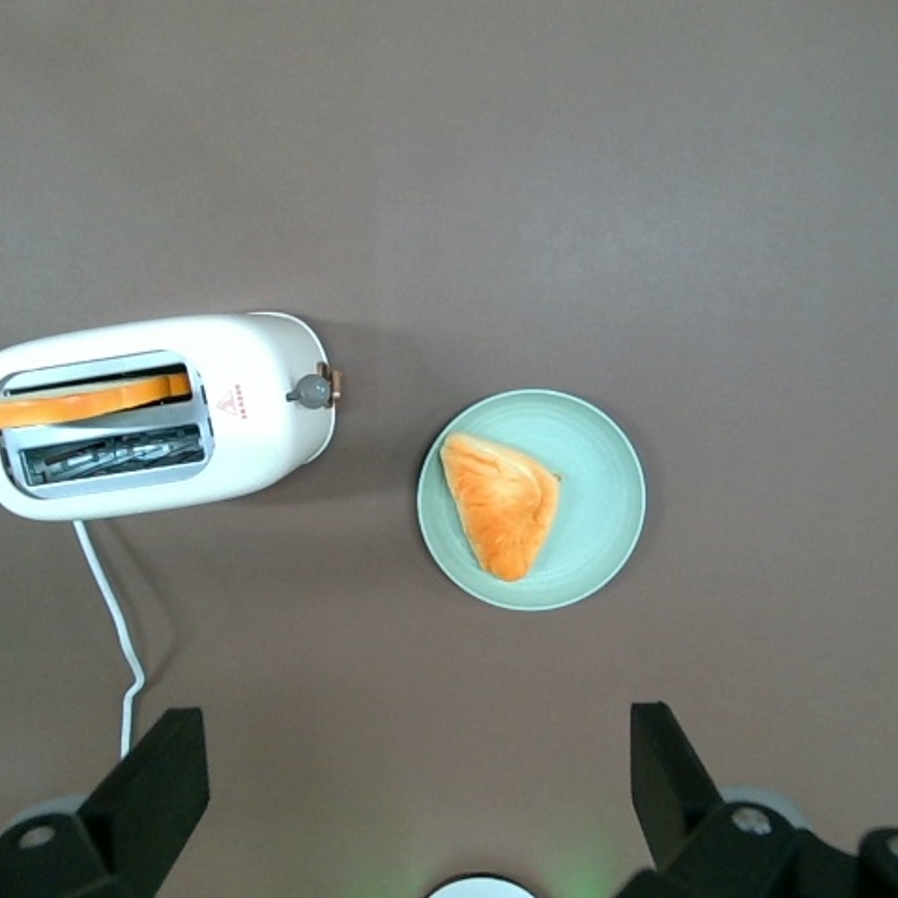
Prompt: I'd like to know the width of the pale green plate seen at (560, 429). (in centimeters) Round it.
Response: 20 centimeters.

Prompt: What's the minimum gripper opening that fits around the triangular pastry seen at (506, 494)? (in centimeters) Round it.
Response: 9 centimeters.

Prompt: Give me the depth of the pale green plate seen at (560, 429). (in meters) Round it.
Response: 0.64 meters.

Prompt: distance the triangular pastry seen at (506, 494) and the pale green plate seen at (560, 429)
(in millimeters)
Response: 81 millimeters.

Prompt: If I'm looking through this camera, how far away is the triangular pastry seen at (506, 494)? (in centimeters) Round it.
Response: 61 centimeters.

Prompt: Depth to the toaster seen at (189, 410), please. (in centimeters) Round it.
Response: 49 centimeters.

